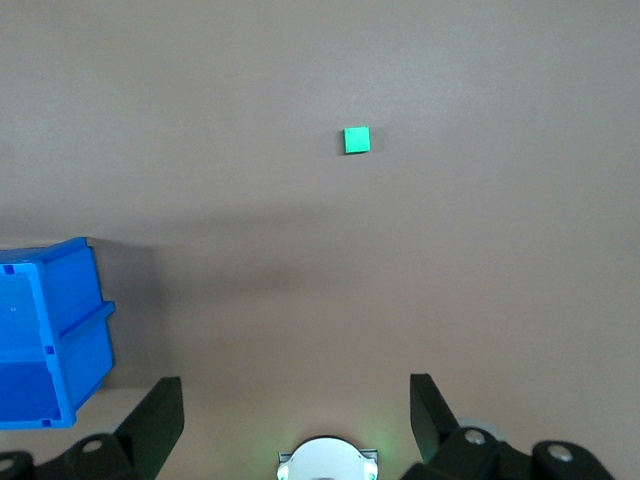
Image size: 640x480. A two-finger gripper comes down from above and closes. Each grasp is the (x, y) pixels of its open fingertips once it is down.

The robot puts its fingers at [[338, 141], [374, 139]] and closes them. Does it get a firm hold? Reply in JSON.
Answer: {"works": true}

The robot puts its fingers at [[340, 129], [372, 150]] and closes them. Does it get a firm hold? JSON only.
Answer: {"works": true}

